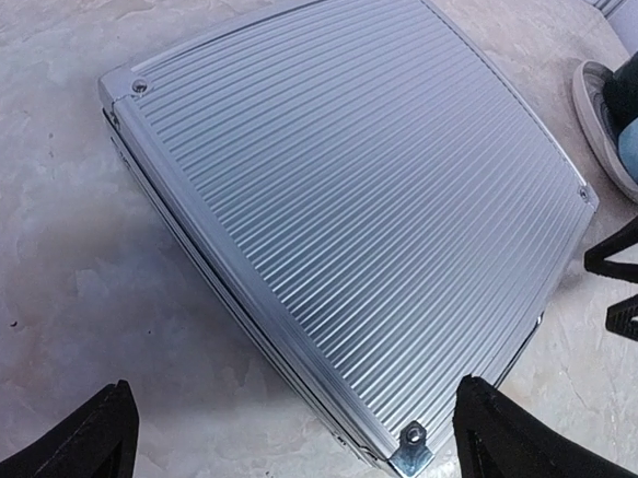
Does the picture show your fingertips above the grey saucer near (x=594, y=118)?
No.
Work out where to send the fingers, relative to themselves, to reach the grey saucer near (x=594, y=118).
Getting the fingertips onto the grey saucer near (x=594, y=118) requires moving 0.298 meters right, 0.047 meters up and 0.235 meters forward.
